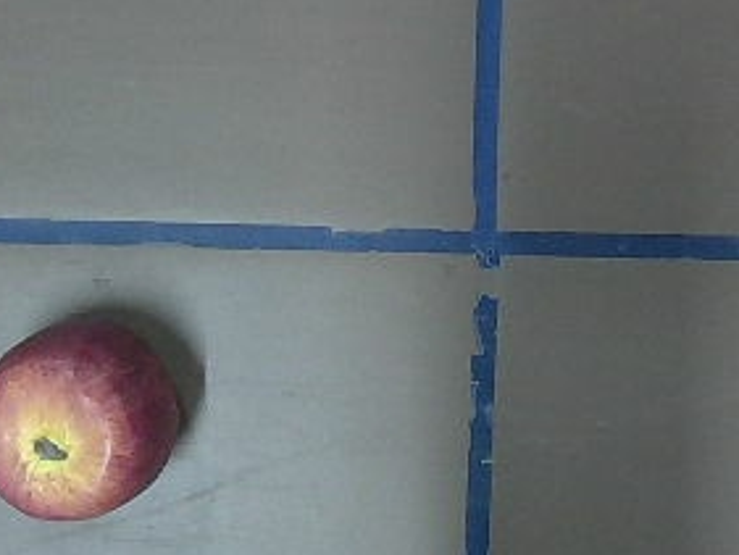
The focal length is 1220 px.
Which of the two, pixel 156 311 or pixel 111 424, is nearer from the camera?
pixel 111 424

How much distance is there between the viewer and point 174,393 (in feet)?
1.572

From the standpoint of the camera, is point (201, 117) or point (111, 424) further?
point (201, 117)

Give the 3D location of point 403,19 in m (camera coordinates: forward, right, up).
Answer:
(0.487, 0.013, 0.102)

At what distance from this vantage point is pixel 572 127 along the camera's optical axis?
49.0 cm

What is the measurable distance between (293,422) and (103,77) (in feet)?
0.520

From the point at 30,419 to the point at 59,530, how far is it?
0.083 meters

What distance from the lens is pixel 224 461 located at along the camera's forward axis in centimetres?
50.1

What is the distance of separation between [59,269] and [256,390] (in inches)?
3.71

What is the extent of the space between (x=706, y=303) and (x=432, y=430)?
122mm

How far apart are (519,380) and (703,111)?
13.0 centimetres

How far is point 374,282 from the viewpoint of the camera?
49.5 cm

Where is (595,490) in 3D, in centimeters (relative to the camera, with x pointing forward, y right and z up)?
(50.1, 9.3, -8.8)

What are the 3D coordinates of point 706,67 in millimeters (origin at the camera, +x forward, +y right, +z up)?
(488, 133, 83)

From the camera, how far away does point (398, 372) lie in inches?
19.60

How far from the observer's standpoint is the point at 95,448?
1.443 feet

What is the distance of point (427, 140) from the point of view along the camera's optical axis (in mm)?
491

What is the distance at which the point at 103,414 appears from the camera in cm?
43.9

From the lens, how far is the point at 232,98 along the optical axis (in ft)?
1.607

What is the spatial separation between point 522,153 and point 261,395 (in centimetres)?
14.4
